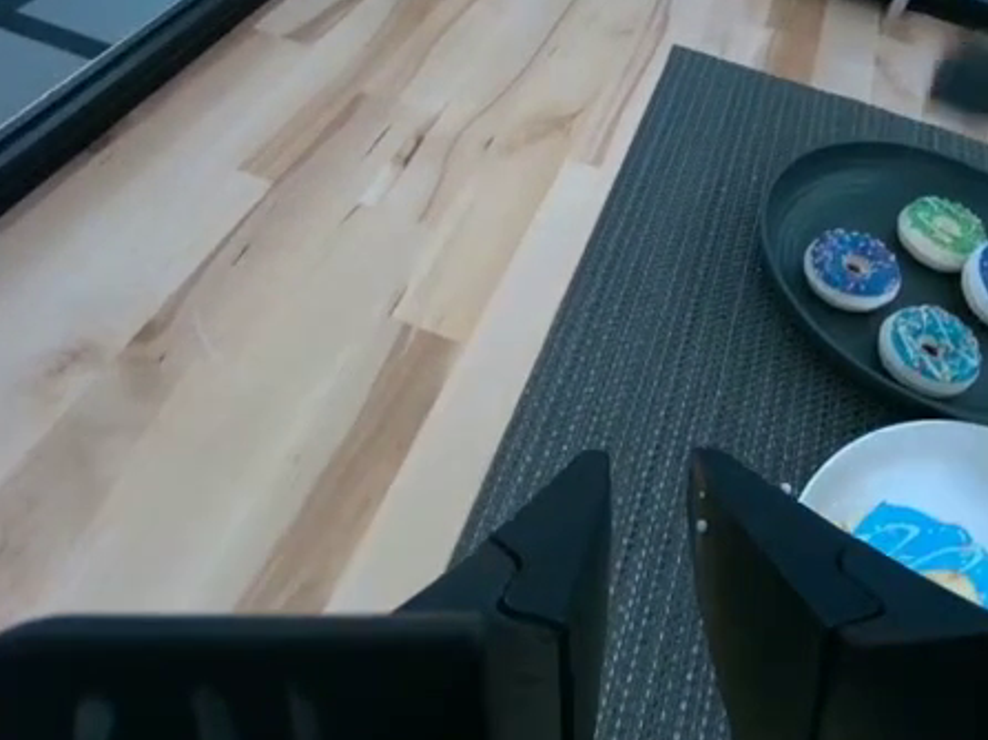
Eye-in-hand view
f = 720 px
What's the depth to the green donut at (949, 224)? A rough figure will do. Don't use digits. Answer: Sixteen inches
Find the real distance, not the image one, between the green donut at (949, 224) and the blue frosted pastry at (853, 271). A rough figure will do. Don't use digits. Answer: Three inches
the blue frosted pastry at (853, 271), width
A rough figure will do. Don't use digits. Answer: Two inches
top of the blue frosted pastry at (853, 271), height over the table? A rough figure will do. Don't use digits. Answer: One inch
